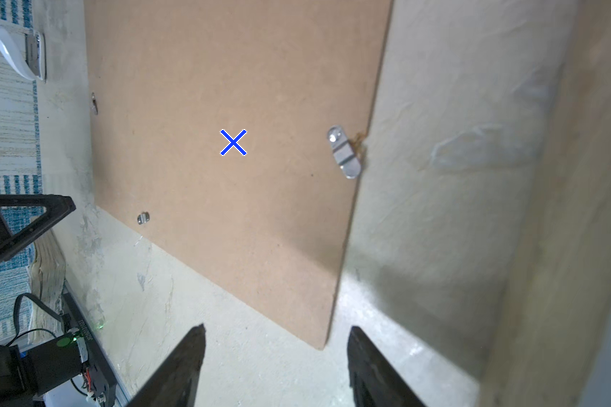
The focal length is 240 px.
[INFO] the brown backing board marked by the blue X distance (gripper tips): 0.102 m
